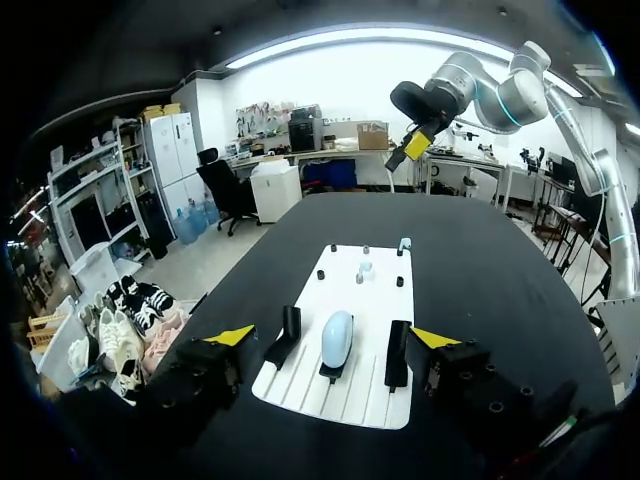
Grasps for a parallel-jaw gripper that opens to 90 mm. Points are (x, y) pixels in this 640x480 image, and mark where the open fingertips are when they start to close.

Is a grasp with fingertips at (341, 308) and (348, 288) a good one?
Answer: No

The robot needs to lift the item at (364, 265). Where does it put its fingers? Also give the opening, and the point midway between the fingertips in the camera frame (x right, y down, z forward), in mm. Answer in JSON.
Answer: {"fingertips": [[347, 286], [380, 269]], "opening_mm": 62, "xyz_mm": [44, 38, 308]}

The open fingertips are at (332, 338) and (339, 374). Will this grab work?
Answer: No

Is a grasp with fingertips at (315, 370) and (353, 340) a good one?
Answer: No

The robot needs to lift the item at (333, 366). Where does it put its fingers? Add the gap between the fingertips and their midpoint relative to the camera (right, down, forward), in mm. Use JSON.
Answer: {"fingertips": [[316, 344], [359, 352]], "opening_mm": 44, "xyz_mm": [3, 94, 190]}

